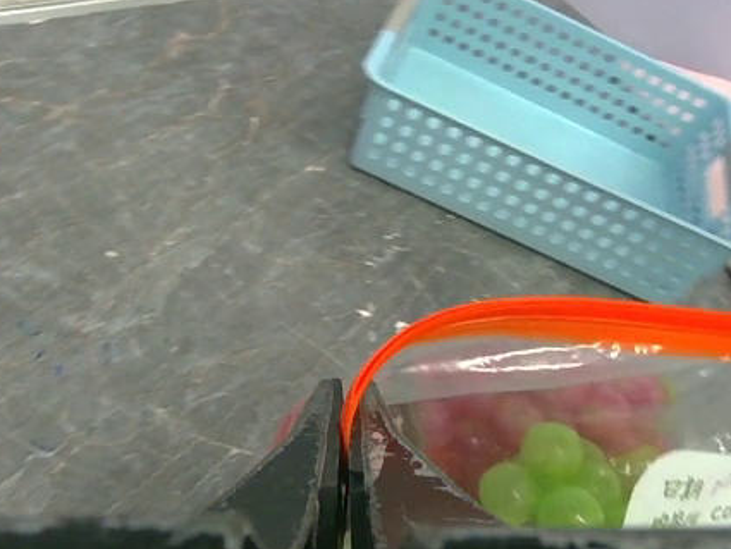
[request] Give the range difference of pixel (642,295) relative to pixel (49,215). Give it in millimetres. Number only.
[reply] 111
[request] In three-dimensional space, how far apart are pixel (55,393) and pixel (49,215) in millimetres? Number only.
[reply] 121
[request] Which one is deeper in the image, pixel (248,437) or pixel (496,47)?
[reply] pixel (496,47)
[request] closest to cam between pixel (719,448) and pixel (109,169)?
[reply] pixel (719,448)
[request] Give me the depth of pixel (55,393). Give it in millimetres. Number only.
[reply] 337
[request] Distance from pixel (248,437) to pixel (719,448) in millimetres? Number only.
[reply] 240
